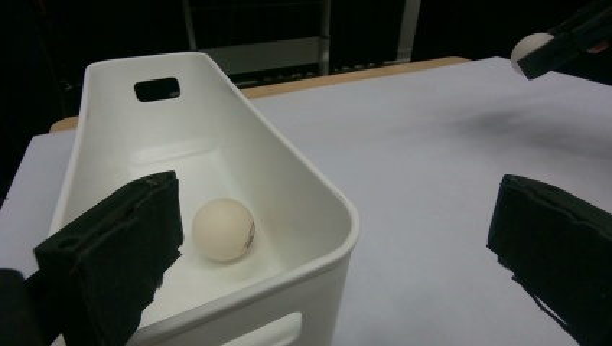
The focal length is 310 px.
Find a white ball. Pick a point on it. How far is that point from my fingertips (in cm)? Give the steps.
Where the fingertips would meet: at (332, 193), depth ≈ 11.4 cm
White ball: at (224, 224), depth ≈ 19.4 cm
Forward = object depth − fingertip depth = 19.4 − 11.4 = 8.0 cm
Right of the fingertips ≈ -6.0 cm
Down from the fingertips ≈ 2.4 cm
Distance = √(forward² + right² + down²) = √(8.0² + (-6.0)² + 2.4²) = 10.3 cm
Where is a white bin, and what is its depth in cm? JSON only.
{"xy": [260, 299], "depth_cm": 8.7}
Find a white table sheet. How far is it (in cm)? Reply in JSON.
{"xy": [414, 137], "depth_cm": 36.2}
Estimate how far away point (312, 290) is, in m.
0.098
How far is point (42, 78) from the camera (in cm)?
113.9
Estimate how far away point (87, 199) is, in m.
0.144
